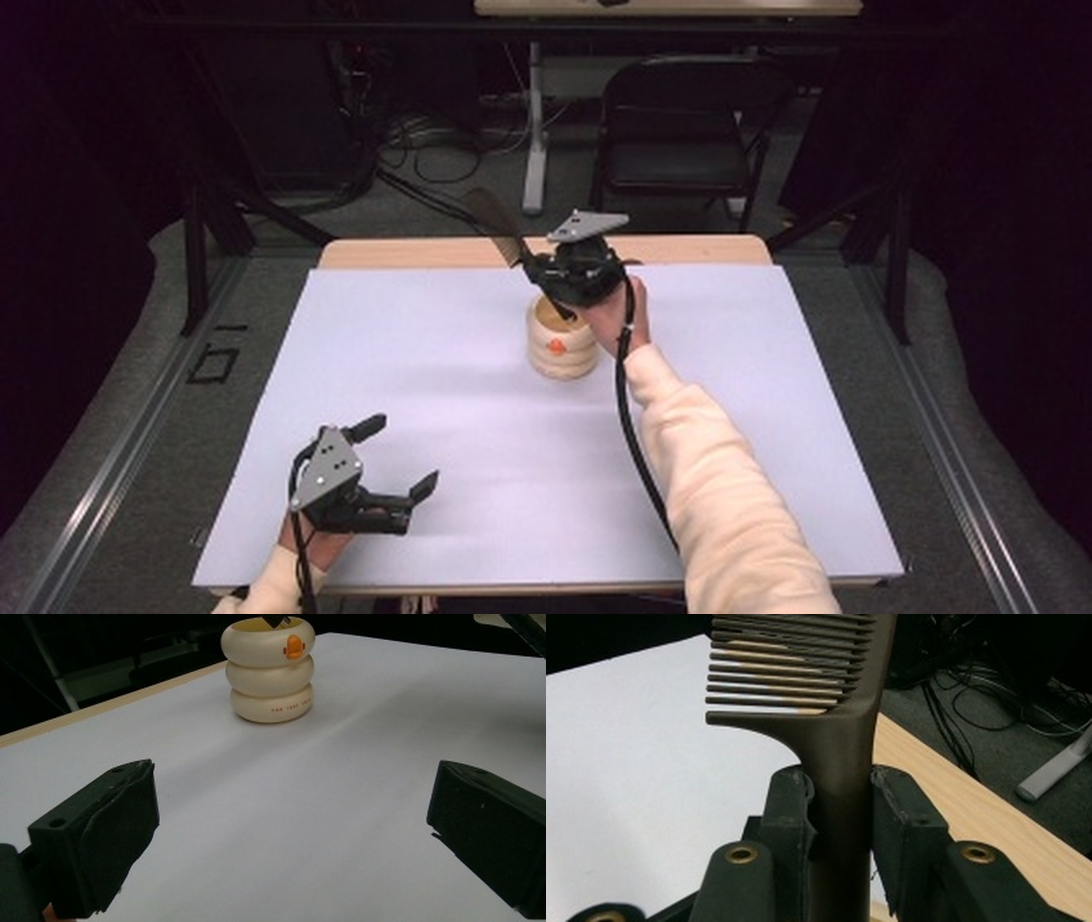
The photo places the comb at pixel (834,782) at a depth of 0.088 m.
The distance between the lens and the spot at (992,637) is 1.643 m.
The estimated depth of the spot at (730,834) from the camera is 0.281 m.
